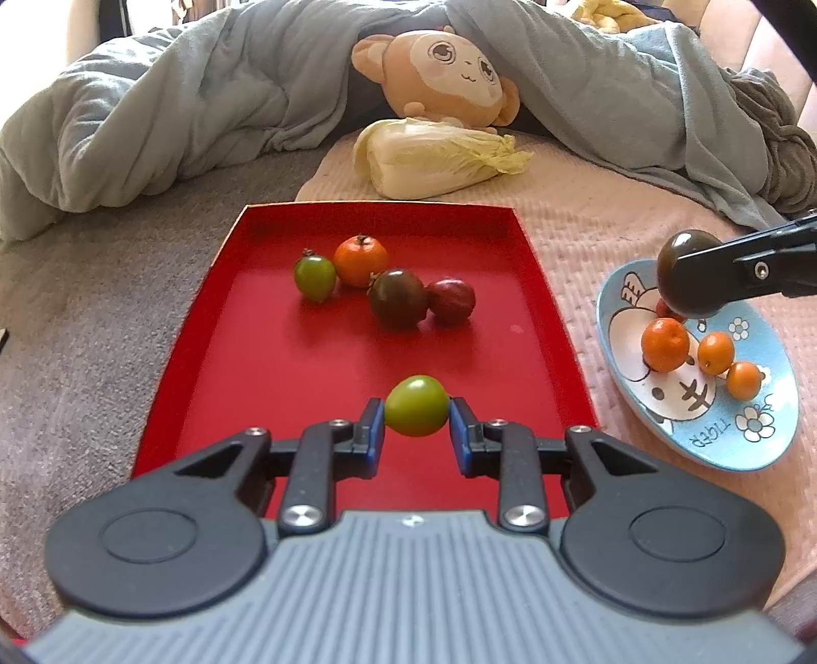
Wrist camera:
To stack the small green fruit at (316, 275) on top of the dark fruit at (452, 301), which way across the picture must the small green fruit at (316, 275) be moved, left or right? Right
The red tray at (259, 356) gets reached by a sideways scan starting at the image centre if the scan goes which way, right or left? Left
